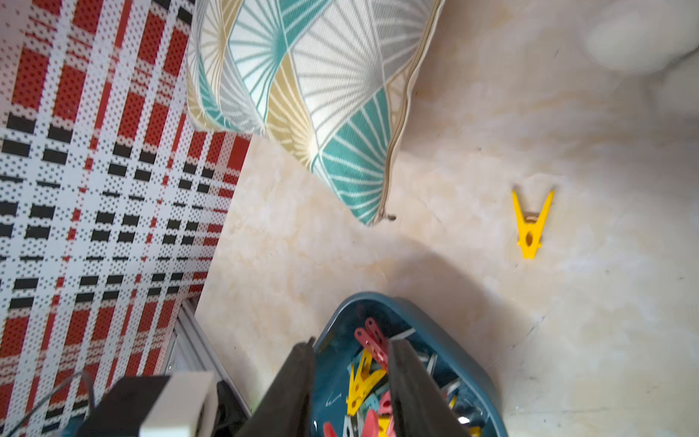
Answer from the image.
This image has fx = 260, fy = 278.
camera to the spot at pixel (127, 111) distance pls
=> 38.7 cm.
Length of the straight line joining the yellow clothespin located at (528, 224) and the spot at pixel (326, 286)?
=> 23.3 cm.
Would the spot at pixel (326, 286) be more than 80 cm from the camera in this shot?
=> Nope.
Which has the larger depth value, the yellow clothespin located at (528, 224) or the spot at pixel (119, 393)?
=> The yellow clothespin located at (528, 224).
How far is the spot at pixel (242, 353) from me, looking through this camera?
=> 42.3 cm.
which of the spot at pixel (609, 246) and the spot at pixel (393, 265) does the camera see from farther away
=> The spot at pixel (393, 265).
